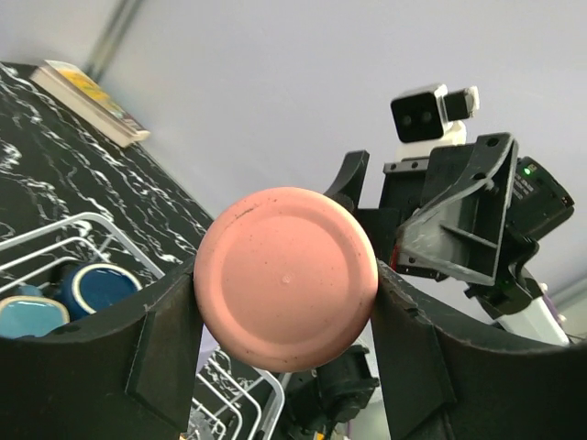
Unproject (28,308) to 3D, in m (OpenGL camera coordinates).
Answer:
(-0.208, -0.067, -0.277)

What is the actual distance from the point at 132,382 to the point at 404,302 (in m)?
0.07

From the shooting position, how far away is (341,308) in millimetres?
115

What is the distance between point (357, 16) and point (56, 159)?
571mm

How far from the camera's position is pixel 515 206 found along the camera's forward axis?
0.30 meters

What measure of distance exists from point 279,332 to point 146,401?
0.04 metres

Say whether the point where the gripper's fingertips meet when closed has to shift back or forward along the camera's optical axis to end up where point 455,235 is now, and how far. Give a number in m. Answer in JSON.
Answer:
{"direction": "forward", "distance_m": 0.063}

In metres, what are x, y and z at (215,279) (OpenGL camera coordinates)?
(-0.025, -0.018, -0.115)

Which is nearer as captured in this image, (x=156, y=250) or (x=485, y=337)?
(x=485, y=337)

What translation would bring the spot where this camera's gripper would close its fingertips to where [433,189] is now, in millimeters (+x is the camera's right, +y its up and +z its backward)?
(105, 45, -116)

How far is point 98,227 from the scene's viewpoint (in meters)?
0.54

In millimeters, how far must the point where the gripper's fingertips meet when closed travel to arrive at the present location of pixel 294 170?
628

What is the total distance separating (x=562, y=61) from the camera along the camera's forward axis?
1.925 ft

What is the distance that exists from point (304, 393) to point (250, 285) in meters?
0.48

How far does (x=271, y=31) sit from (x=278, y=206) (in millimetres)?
679

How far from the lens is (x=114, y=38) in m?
0.77

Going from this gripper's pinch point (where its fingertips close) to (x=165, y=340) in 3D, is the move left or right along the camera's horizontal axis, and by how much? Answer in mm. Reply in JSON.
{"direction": "left", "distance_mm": 32}

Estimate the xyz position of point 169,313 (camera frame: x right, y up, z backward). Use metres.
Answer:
(-0.034, -0.024, -0.095)

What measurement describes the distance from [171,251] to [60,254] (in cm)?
17.3

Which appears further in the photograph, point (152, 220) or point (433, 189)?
point (152, 220)

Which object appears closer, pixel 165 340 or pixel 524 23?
pixel 165 340

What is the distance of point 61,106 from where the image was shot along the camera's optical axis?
0.66m

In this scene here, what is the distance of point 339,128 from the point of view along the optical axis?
2.337ft

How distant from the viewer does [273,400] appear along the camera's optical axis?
53.0cm

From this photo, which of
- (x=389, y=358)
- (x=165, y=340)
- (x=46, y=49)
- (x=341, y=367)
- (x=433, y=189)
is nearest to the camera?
(x=165, y=340)

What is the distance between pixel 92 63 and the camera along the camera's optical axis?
2.590ft

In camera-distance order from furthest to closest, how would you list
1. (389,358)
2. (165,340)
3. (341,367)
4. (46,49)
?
1. (46,49)
2. (341,367)
3. (389,358)
4. (165,340)
